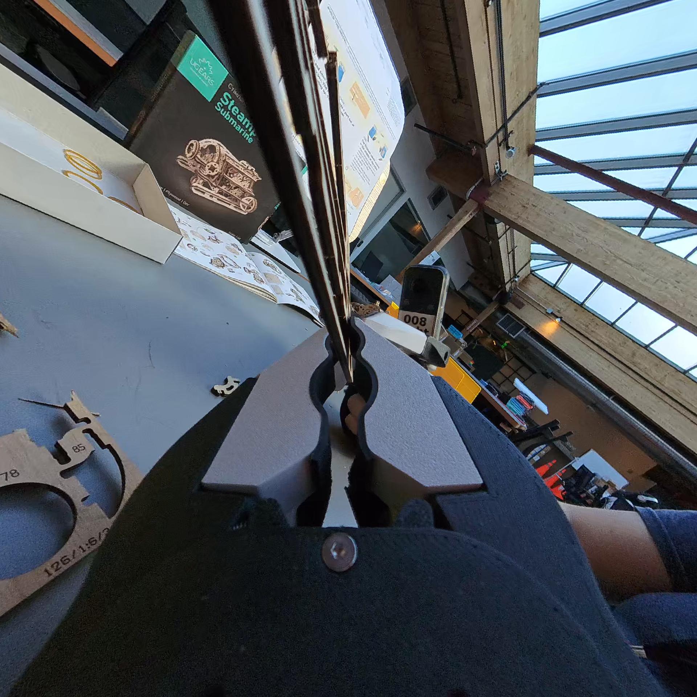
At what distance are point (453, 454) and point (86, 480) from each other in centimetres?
12.9

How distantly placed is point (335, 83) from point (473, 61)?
4.463 m

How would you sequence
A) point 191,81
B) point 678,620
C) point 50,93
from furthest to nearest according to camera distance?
point 50,93 → point 191,81 → point 678,620

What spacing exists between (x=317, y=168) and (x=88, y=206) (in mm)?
234

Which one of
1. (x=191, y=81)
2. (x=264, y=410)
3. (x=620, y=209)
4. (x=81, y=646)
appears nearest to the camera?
(x=81, y=646)

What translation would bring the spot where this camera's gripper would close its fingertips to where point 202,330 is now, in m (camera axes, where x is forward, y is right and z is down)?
(0.081, -0.116, 0.000)

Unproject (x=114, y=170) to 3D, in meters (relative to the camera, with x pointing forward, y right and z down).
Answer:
(0.326, -0.260, -0.199)

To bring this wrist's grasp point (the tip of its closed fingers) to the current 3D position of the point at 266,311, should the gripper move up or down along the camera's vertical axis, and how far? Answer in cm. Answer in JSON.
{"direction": "up", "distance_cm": 3.1}

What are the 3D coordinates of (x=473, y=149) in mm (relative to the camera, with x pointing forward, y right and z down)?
(4099, 1758, -2791)

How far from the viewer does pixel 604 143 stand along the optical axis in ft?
14.471

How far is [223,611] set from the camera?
4.4cm

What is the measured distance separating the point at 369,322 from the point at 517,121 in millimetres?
5525

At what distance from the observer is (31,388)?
117mm

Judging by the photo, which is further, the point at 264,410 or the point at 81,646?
the point at 264,410

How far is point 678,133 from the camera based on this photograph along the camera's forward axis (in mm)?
3882

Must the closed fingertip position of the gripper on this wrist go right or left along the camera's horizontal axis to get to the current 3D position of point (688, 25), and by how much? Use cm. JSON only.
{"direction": "right", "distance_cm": 350.4}

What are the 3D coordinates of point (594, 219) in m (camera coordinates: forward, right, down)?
(3.968, 3.338, -1.746)

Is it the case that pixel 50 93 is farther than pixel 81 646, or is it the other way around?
pixel 50 93

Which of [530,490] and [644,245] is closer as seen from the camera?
[530,490]

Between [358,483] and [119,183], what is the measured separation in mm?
398

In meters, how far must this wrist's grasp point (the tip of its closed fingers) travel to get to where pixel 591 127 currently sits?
6.307

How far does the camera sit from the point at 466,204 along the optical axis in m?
4.936

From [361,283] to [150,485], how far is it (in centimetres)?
291.9

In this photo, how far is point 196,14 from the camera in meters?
2.783

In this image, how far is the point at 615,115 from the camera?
4.084 metres

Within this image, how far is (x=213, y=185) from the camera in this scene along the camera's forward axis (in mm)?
424

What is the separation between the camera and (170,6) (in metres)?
0.817
